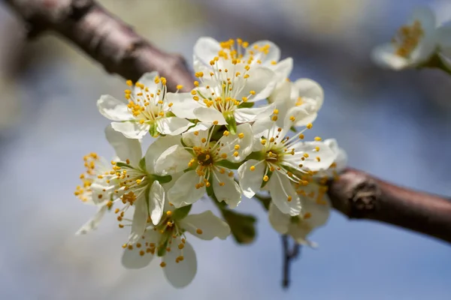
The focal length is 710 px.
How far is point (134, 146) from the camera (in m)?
0.175
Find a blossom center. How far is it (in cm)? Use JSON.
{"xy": [408, 39], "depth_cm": 22.9}
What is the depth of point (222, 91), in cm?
17.5
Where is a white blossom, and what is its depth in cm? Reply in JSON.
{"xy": [130, 183], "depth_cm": 17.2}
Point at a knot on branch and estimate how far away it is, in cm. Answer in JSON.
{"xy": [364, 198], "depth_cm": 19.2}
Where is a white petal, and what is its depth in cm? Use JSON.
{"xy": [206, 226], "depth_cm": 17.5}
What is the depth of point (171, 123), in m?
0.166
